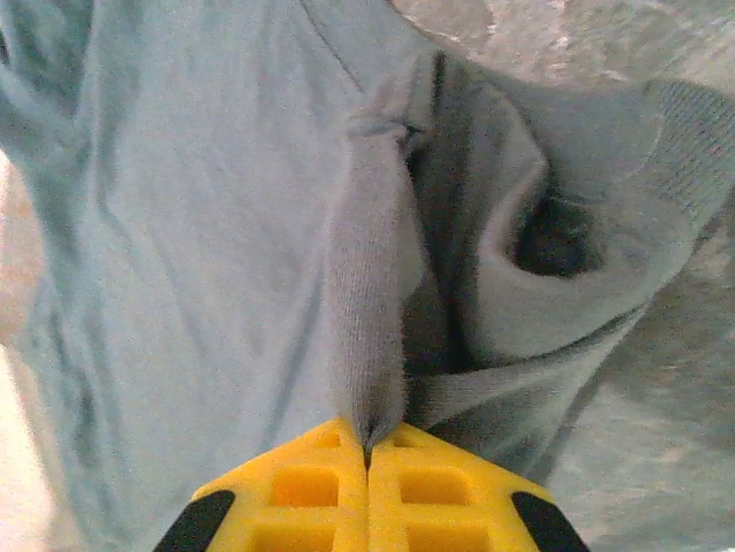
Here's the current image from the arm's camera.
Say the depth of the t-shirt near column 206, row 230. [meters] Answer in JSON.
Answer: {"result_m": 0.235}
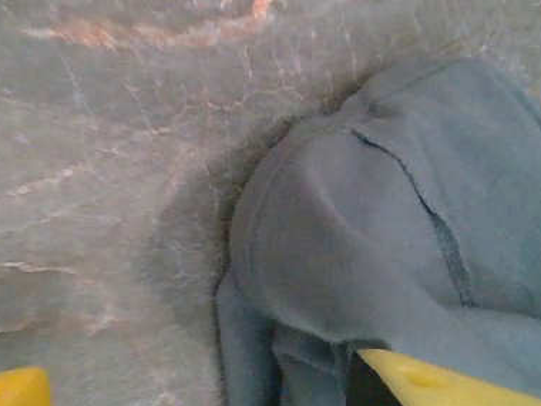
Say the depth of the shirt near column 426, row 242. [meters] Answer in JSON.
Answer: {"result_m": 0.205}
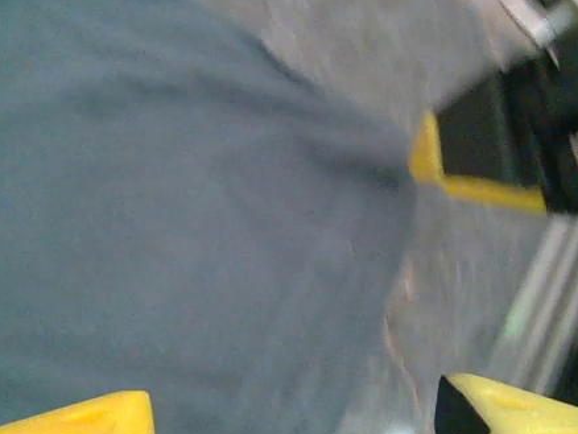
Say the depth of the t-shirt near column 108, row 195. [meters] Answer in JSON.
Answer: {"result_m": 0.328}
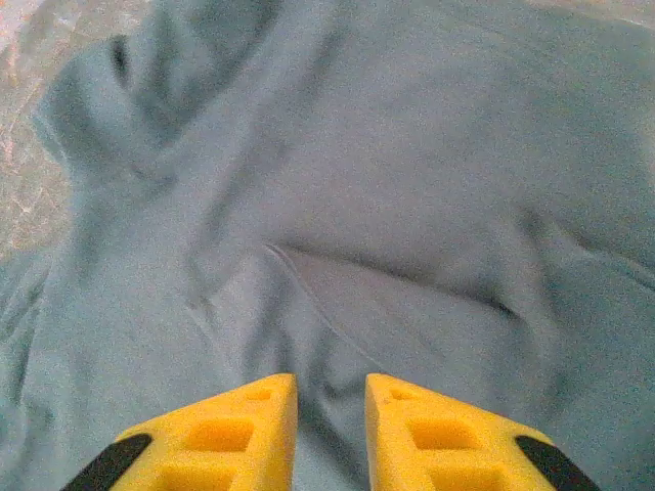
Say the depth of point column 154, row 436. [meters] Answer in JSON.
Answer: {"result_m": 0.064}
